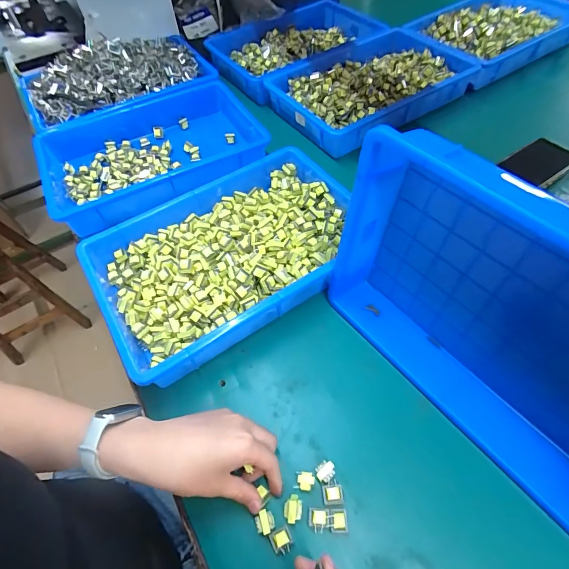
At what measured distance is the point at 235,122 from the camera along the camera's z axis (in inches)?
28.81

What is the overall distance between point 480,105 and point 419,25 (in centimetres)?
23.6

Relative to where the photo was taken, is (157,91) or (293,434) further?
(157,91)

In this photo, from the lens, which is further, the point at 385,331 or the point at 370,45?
the point at 370,45

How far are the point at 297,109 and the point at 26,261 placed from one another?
1.235 m

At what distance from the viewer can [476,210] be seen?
323 millimetres

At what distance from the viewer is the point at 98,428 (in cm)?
30.0

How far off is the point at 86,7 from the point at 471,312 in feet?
3.576

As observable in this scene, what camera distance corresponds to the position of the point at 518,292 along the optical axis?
328 millimetres

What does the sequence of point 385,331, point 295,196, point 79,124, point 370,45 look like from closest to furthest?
point 385,331 < point 295,196 < point 79,124 < point 370,45

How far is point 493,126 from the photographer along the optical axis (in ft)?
2.762

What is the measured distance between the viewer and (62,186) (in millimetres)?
622

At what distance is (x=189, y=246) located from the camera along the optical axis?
50.6 centimetres

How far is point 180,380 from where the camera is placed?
17.05 inches

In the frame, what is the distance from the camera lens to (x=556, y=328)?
31.6cm

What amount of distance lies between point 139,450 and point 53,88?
730 millimetres

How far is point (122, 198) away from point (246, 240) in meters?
0.215

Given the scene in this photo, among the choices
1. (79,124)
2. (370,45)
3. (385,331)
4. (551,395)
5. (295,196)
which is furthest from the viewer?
(370,45)

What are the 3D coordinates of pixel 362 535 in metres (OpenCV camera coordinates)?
(0.075, 0.241, 0.341)

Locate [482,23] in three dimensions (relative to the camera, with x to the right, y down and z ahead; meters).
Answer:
(0.418, -0.553, 0.752)

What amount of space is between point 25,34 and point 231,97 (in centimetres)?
52.1

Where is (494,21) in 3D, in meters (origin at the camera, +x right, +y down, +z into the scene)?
(0.447, -0.559, 0.757)
